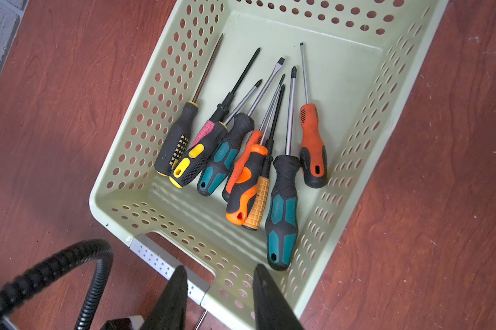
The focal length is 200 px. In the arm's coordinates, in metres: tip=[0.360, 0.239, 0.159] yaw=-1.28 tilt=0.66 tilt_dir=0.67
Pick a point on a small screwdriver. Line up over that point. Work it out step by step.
Small screwdriver: pixel (281, 221)
Where the gripper would land: (257, 231)
Offset right in the image: about 0.025 m
Offset up in the image: about 0.012 m
Image right, in the arm's axes = (cos(yaw), sin(yaw)) = (cos(-1.28), sin(-1.28)) = (0.287, -0.958)
Image up, in the arm's axes = (-sin(yaw), cos(yaw)) = (0.958, 0.287)
Move = offset right * image right + offset up * image up = 0.025 * (0.287, -0.958) + 0.012 * (0.958, 0.287) = (0.019, -0.021) m
Goal = tip + move = (0.360, 0.239) + (0.019, -0.021) = (0.379, 0.218) m
Length of the move = sqrt(0.019^2 + (-0.021)^2) = 0.028 m
Already lined up (within 0.02 m)? 0.028 >= 0.02, so no
